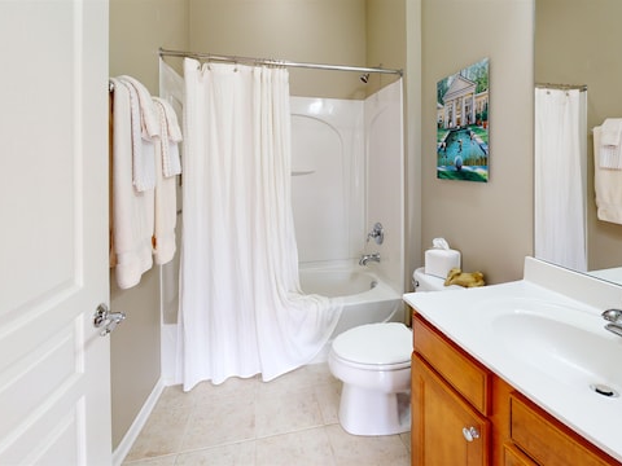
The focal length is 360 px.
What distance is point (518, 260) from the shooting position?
5.13ft

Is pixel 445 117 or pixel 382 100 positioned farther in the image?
pixel 382 100

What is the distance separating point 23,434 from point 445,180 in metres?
2.05

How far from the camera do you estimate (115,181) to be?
4.31 feet

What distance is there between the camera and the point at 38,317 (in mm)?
769

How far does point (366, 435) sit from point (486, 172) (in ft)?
4.68

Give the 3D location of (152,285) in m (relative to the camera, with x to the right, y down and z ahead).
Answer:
(-0.87, 0.29, 2.06)

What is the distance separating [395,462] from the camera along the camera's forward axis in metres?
1.55

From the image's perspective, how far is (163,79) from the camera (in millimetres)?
2146

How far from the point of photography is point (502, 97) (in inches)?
63.0

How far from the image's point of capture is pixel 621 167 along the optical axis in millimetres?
1079

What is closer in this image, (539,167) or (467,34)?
(539,167)

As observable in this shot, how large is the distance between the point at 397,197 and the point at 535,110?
1.17 m

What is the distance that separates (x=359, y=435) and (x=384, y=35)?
108 inches

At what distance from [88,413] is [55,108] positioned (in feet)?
2.46

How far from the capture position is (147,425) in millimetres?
1886

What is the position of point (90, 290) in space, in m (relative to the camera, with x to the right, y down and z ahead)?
(-0.56, 0.15, 0.96)

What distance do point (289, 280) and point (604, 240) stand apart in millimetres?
1676

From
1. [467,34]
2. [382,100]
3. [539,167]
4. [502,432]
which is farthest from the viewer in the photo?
[382,100]

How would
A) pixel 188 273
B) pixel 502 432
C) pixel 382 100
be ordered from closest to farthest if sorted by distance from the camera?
pixel 502 432 → pixel 188 273 → pixel 382 100

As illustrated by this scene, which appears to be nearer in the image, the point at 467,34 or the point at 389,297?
the point at 467,34

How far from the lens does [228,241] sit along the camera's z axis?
2.20 metres

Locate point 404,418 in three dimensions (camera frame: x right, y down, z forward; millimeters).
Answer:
(478, 936, 1762)
